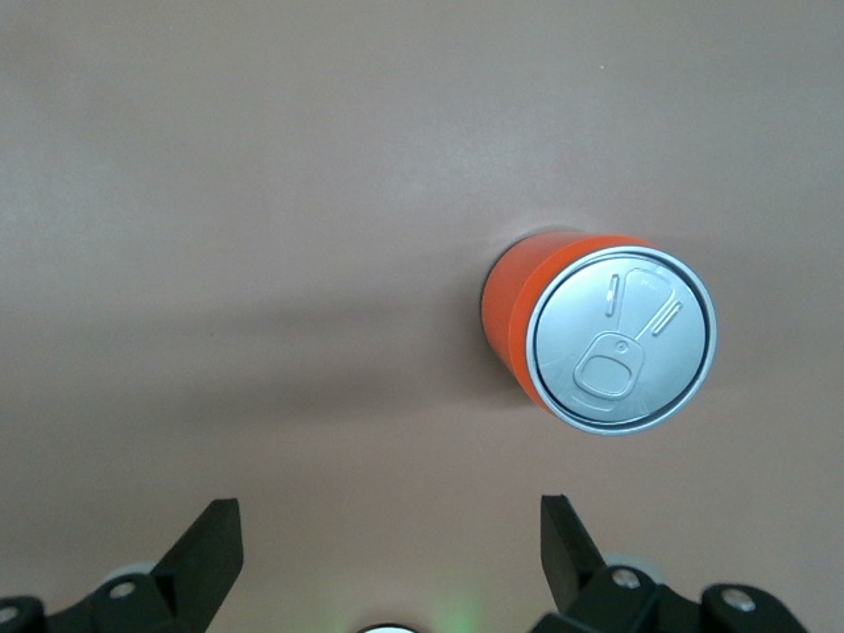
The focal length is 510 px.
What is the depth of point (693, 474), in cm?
67.2
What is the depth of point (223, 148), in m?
0.58
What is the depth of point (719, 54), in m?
0.57
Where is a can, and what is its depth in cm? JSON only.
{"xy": [599, 322], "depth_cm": 44.2}
